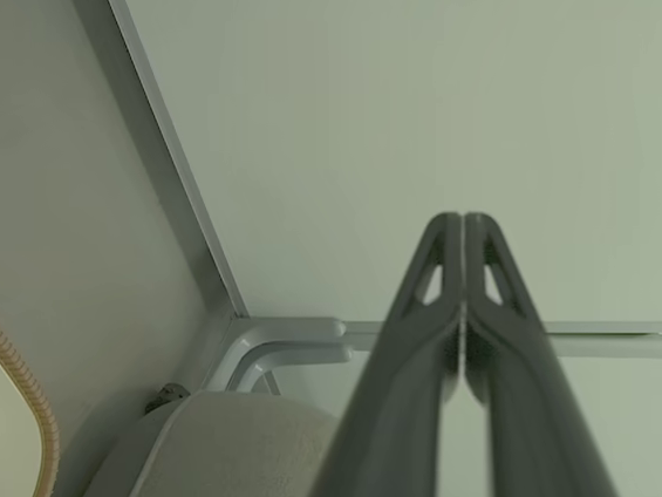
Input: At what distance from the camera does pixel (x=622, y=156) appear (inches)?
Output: The camera is 25.0 inches from pixel (x=622, y=156).
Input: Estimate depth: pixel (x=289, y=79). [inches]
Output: Approximately 27.0 inches.
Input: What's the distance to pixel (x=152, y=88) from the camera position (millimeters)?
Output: Estimated at 739 millimeters.
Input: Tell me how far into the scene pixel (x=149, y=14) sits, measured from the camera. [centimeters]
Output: It's 67.4 centimeters away.
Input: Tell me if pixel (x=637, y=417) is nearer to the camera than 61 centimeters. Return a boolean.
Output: False
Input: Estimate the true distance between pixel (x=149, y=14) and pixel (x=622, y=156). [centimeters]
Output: About 57.6 centimeters apart.
